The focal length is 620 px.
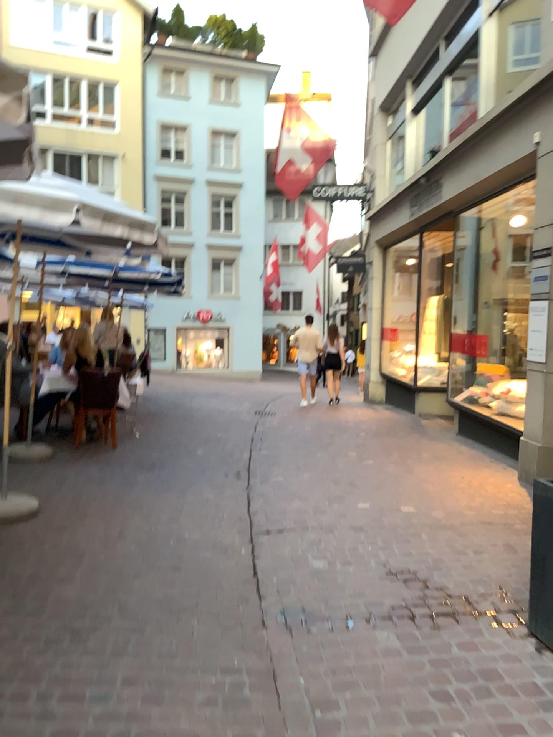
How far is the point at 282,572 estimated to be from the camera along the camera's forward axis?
3467mm

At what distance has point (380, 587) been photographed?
327 centimetres

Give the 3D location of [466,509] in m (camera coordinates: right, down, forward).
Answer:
(1.42, 1.11, 4.57)

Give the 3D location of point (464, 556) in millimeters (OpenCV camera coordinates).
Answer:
(1125, 1167, 3678)

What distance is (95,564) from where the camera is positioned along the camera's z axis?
11.3 ft

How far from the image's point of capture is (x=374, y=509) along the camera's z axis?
4613 mm

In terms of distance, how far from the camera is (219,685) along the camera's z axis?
92.7 inches

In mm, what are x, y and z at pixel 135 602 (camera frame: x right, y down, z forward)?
(-687, 1184, 3021)

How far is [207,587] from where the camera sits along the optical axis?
10.6ft

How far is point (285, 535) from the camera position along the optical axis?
13.4 ft

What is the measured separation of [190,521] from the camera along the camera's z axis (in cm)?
431

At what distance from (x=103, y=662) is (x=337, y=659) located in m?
0.95

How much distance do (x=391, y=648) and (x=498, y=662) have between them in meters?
0.44

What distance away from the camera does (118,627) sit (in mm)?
2760
